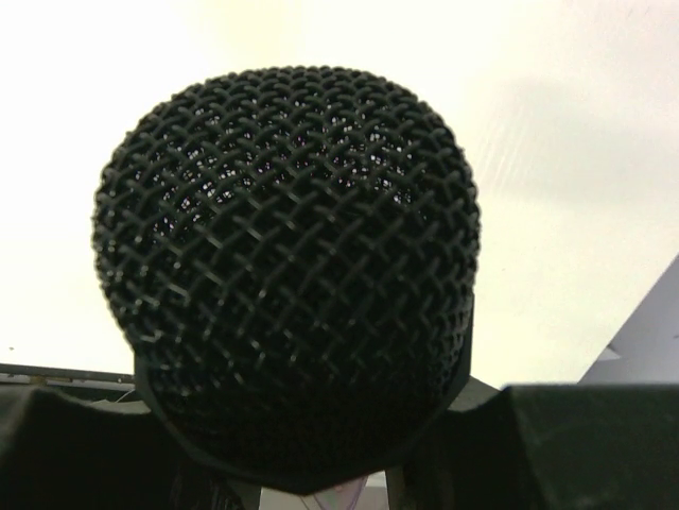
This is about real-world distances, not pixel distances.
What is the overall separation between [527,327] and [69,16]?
284 mm

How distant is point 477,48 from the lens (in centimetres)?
17.1

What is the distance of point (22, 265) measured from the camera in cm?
21.8

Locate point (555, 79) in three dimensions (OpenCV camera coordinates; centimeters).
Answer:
(9.3, -7.7, 18.0)

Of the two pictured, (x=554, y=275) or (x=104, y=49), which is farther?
(x=554, y=275)

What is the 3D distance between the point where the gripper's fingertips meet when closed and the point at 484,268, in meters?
0.12

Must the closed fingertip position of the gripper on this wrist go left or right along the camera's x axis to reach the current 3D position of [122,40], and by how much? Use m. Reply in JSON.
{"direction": "left", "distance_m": 0.080}

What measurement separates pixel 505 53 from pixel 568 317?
17.0 cm

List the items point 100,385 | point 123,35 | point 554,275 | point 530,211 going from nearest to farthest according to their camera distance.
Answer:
1. point 123,35
2. point 530,211
3. point 554,275
4. point 100,385

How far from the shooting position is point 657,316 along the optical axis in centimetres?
27.2

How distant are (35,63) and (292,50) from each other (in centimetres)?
10.3

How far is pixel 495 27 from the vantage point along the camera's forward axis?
16.7 centimetres

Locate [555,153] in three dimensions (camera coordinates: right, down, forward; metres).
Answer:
(0.103, -0.050, 0.199)

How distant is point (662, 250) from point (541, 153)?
10.7 cm

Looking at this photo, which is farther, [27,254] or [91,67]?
[27,254]

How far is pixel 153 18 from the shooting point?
0.520ft

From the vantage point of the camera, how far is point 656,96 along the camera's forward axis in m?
0.19

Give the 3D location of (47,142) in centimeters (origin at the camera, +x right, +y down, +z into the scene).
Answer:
(-13.1, -5.1, 18.3)

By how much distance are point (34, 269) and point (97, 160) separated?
0.259 ft

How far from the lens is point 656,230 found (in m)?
0.23

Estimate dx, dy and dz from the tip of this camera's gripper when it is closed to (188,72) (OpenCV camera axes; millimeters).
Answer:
(-57, -95, 21)

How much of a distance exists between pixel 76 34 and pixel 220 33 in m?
0.06

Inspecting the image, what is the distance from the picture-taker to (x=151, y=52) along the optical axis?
0.17m

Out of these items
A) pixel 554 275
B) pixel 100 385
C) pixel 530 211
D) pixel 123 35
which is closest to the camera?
pixel 123 35

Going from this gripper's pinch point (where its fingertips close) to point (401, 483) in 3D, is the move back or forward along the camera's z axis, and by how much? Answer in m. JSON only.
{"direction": "back", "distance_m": 0.119}

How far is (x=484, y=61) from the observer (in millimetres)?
174

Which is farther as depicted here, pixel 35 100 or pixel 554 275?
pixel 554 275
